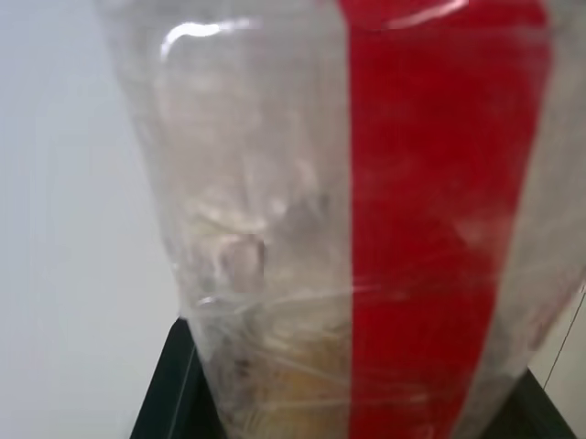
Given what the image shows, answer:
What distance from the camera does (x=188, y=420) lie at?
5.8 cm

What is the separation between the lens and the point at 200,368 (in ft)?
0.21

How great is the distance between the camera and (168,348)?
7.0 centimetres

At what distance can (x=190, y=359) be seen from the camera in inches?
2.58

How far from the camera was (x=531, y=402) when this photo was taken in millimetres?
66
